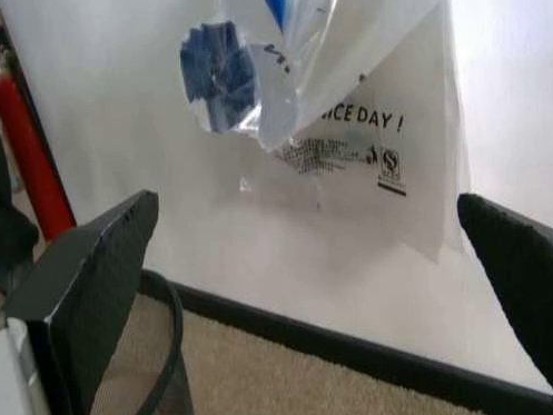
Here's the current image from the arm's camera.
### Can you tell how far the point at 401,149 is from the camera? In centimeters, please.
43.1

### Hey, which is nearer the camera, the bag located at 362,115 or the point at 46,179?
bag located at 362,115

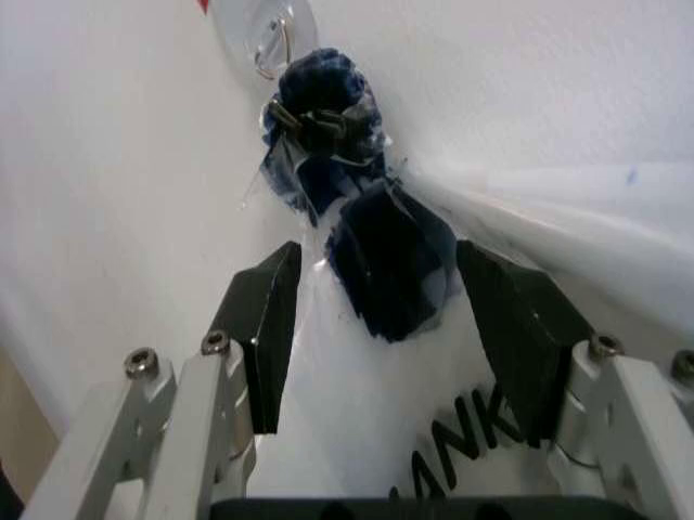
### Can you tell how far the point at 496,225 is from the camera? In centimeters, please.
13.5

### Hey, which is nearer the camera, the bunched blue handle located at 388,261 or the point at 86,316?
bunched blue handle located at 388,261

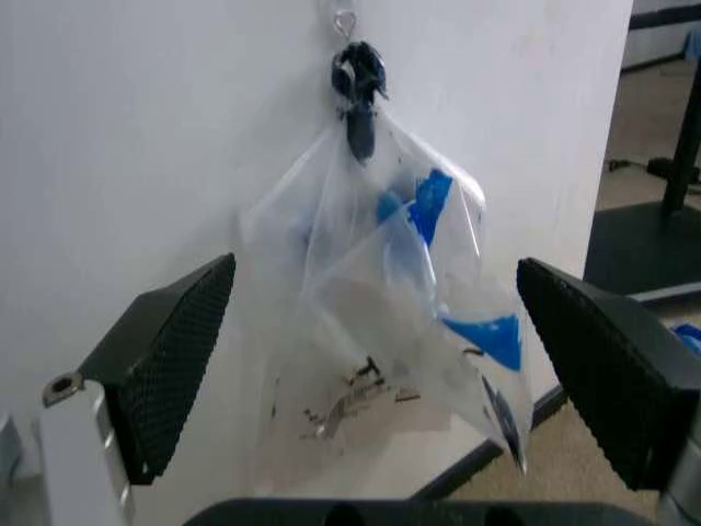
### Can you tell how far the point at 678,190 is from the camera? In centimeters, please.
107.8

### Hey, which is nearer the camera, the point at 345,201 or the point at 617,276?
point at 345,201

